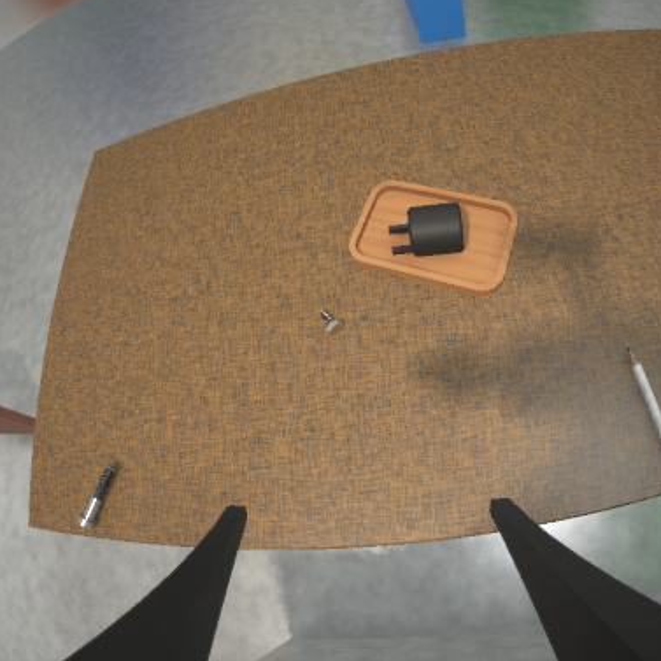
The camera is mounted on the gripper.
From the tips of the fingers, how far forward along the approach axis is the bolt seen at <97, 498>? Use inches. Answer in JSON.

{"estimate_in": 9.1}

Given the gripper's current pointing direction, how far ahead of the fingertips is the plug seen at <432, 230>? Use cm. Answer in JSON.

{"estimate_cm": 24.0}

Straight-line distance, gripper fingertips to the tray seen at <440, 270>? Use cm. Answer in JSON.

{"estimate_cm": 28.9}

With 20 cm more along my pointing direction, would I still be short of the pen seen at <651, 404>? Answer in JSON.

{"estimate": false}

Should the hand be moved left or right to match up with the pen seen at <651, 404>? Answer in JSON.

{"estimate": "right"}

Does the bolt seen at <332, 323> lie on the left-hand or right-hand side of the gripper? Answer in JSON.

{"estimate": "left"}

